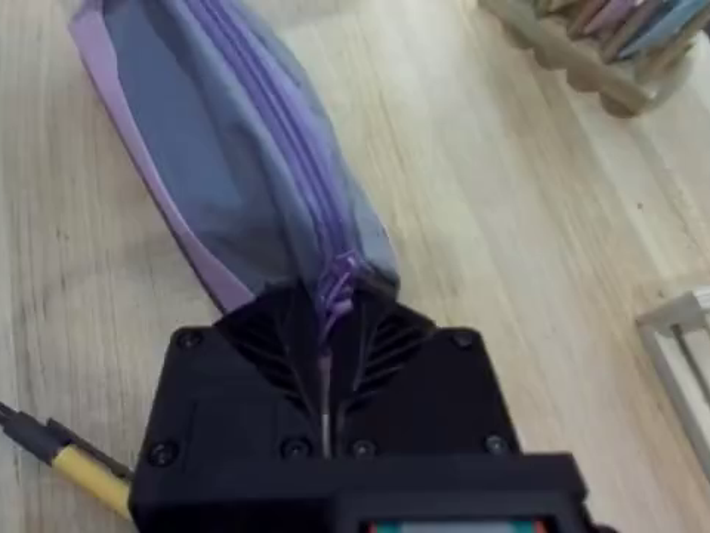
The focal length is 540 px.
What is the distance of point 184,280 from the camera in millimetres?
249

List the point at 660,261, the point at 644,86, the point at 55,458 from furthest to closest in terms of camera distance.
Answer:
the point at 644,86 > the point at 660,261 > the point at 55,458

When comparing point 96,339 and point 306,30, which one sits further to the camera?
point 306,30

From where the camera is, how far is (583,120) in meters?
0.336

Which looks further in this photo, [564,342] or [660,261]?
[660,261]

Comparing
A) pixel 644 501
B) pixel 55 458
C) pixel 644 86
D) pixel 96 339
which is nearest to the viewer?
pixel 55 458

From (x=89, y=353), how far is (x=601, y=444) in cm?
23.4

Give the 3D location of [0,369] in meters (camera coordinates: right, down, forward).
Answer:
(-0.148, 0.043, 0.218)

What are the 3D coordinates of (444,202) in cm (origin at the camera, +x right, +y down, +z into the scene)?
(4.8, -3.5, 29.4)

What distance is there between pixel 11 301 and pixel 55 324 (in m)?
0.023

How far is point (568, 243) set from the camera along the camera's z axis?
0.299 m

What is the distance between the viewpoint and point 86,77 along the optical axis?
0.280m

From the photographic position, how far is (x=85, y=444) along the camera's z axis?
0.694 ft

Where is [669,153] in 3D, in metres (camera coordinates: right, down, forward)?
(0.191, -0.069, 0.339)

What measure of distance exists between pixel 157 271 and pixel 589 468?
21.7cm

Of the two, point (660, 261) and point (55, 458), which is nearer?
point (55, 458)

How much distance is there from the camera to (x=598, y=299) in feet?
0.947

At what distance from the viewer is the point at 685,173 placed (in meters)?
0.336

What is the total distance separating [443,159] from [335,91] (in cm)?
7.3

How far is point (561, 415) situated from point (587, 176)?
14.1 centimetres

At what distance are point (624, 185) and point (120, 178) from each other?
279 millimetres

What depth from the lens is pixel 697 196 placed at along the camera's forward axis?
1.083ft

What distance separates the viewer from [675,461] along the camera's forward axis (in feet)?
0.861
